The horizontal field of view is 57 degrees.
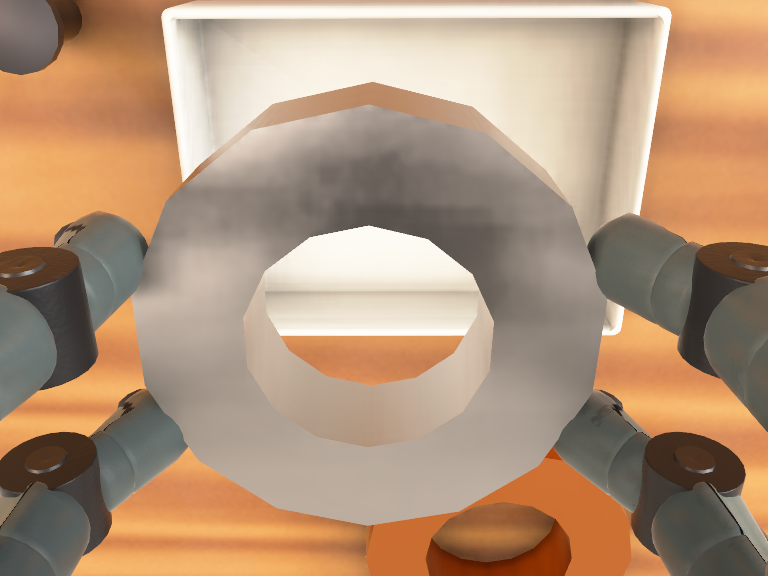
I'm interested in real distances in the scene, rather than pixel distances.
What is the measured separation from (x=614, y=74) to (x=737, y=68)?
4.4 cm

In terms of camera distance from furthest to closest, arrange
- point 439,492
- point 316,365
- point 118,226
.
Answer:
point 316,365 > point 439,492 > point 118,226

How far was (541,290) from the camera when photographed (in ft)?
0.407

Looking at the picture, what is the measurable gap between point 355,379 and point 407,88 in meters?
0.124

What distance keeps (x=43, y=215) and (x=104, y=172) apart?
0.031 metres

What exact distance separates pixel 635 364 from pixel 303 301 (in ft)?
0.467

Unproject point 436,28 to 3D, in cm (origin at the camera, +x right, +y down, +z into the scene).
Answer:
(1.8, -8.8, 24.0)

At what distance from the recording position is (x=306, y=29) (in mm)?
240

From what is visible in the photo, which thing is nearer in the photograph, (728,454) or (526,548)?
(728,454)

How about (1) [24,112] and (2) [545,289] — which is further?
(1) [24,112]

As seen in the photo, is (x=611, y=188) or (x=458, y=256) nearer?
(x=458, y=256)

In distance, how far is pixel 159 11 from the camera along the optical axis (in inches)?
9.47

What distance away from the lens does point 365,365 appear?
30.1cm

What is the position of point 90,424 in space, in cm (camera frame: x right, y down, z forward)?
(-13.0, 6.0, 31.4)

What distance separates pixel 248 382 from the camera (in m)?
0.133

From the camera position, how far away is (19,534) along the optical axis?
0.106 meters

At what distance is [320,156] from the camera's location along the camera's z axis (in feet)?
0.376

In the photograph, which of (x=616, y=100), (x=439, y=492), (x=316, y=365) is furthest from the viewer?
(x=316, y=365)

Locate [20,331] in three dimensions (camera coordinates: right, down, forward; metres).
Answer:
(-0.048, 0.006, 0.093)

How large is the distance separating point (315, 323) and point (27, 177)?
0.398ft

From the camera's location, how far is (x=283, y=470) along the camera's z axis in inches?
5.57

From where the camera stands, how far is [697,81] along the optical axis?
0.820 feet

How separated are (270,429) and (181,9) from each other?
13.5cm
